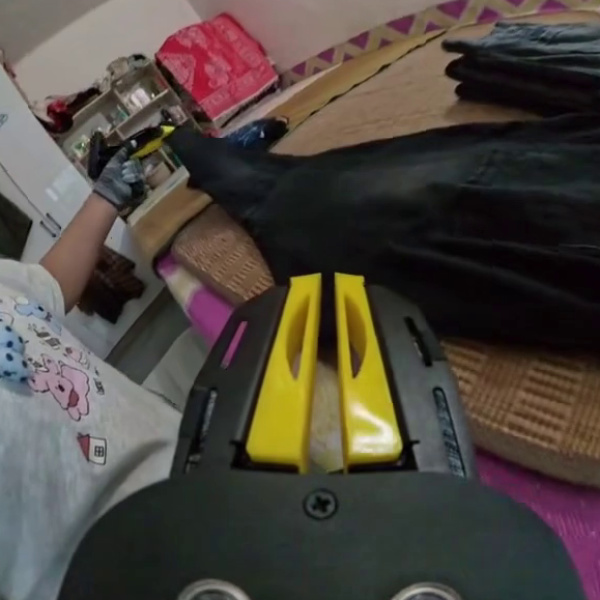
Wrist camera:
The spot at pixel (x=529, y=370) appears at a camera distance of 6 inches.
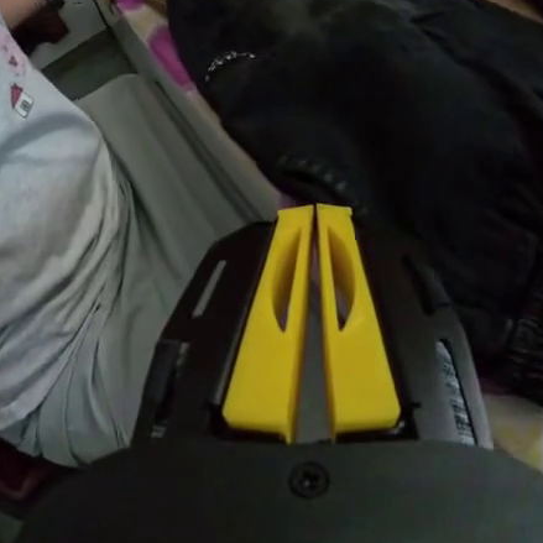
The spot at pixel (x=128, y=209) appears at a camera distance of 18 inches.
